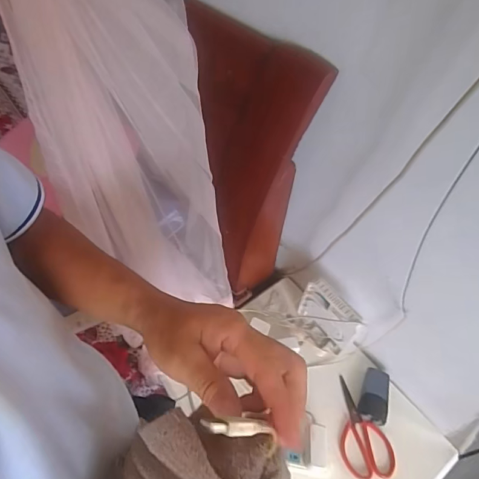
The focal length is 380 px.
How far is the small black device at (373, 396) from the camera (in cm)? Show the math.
Endpoints: (380, 369), (370, 420)
True size ≈ 10.9 cm
Size in the image = √((380 - 370)² + (420 - 369)²) = 52 px
Depth = focal length × true size / size in the image = 380 × 10.9 / 52 = 79.7 cm
